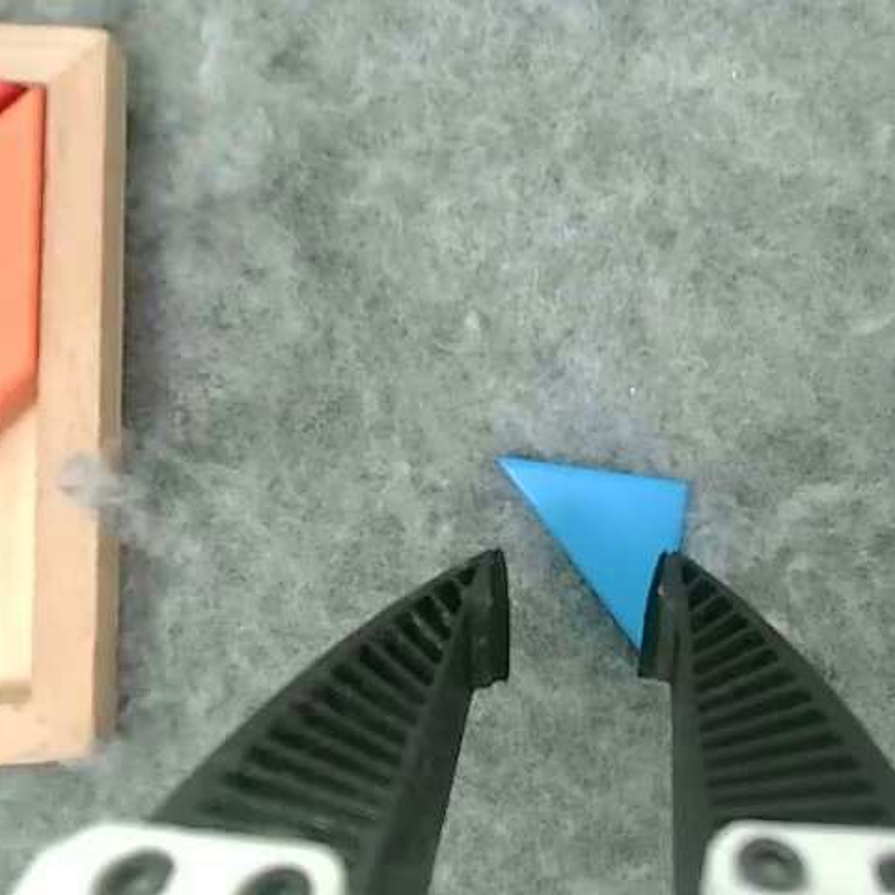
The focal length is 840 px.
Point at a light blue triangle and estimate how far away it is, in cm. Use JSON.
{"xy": [603, 519], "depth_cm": 15.0}
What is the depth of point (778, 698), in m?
0.101
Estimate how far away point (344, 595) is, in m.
0.149
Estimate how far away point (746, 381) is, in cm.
16.4
